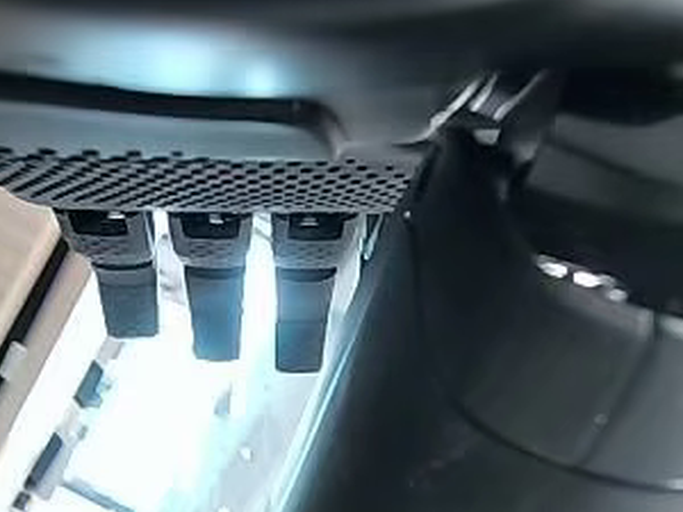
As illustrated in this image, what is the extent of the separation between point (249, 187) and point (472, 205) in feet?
0.118

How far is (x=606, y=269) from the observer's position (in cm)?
6.1

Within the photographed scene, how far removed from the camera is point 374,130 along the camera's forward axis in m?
0.063

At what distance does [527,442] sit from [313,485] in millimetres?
23

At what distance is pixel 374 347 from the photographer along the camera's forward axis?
0.067 metres

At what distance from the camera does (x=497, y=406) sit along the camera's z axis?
61 millimetres

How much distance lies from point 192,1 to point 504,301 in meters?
0.034

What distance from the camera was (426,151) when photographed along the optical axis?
0.243 feet

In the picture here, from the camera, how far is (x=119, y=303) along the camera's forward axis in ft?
0.535

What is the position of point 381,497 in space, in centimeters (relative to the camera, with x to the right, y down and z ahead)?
(0.4, 2.4, 6.6)

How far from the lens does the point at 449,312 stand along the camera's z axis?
0.063m

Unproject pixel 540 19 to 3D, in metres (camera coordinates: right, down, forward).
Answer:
(0.014, -0.016, 0.053)

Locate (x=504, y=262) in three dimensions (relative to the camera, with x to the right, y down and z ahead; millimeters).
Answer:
(14, 1, 60)

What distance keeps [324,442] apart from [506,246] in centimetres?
2.8

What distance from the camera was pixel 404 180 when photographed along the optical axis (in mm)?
84

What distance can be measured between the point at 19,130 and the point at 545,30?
0.044 m

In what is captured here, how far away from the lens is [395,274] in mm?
68

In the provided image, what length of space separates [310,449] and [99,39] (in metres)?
0.047
